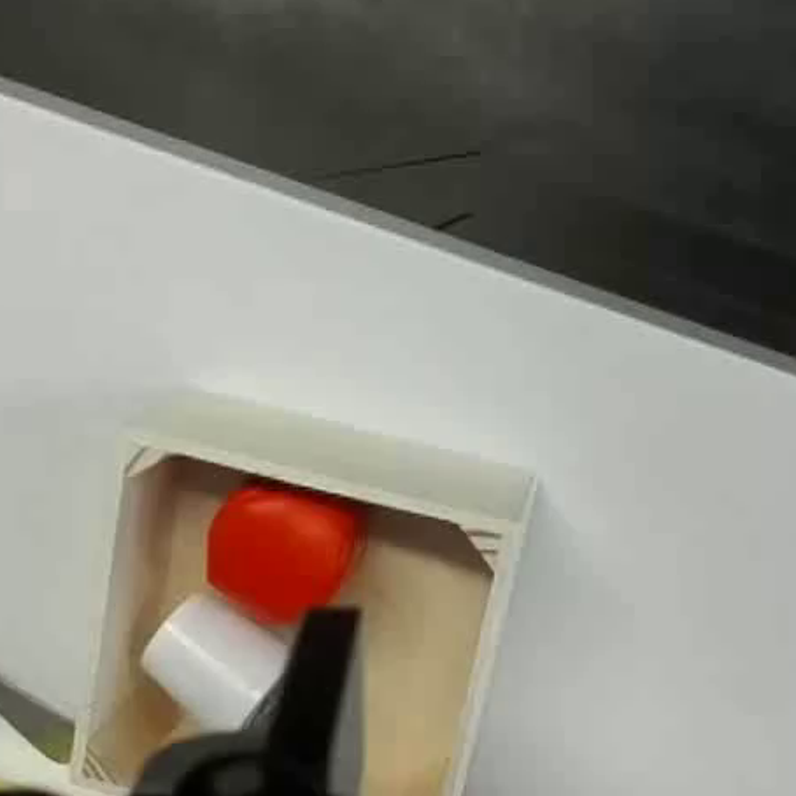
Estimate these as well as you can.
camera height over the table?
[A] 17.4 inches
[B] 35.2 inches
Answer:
A
